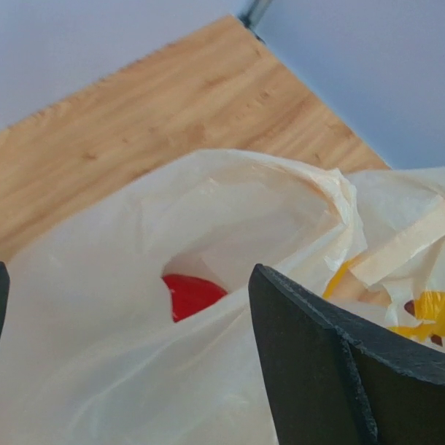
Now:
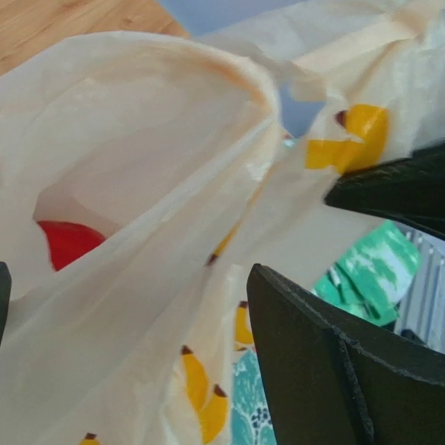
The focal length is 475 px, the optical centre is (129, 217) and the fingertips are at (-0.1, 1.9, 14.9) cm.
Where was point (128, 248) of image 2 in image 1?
[231, 310]
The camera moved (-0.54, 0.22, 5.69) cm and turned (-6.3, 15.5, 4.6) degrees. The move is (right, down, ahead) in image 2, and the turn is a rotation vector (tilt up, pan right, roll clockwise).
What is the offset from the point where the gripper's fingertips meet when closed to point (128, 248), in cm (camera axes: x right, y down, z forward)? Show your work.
Match in image 1: (231, 310)
Lens distortion: too large to triangulate
Depth by eye ≈ 14.8 cm
Right of the camera = (x - centre x) × depth / focal length = (128 - 129) × 14.8 / 475 = 0.0 cm
Down from the camera = (y - centre y) × depth / focal length = (248 - 217) × 14.8 / 475 = 1.0 cm
From the fingertips = (right, down, depth) - fingertips = (0.0, 1.0, 14.8) - (-0.1, 1.9, 14.9) = (0.1, -0.9, -0.1) cm
Between the fingers? maybe
